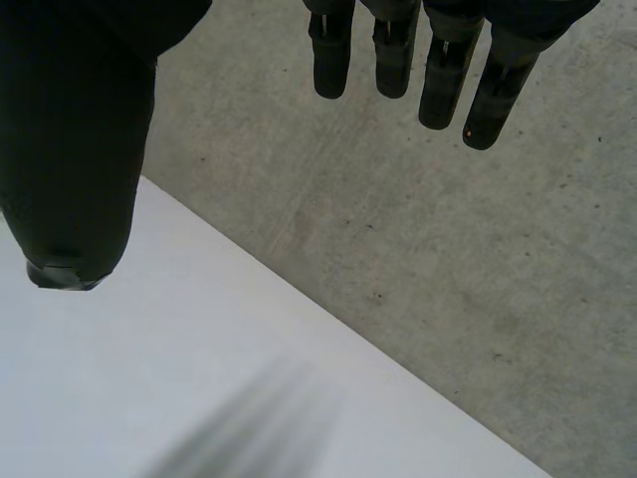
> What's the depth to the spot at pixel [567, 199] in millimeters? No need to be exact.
554
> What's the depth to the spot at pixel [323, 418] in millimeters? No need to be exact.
426
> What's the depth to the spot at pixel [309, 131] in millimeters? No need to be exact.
680
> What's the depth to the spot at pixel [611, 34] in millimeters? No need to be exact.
520
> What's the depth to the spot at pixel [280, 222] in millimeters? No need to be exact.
714
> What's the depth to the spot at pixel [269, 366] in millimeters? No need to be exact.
457
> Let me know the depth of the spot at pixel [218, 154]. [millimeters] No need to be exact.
747
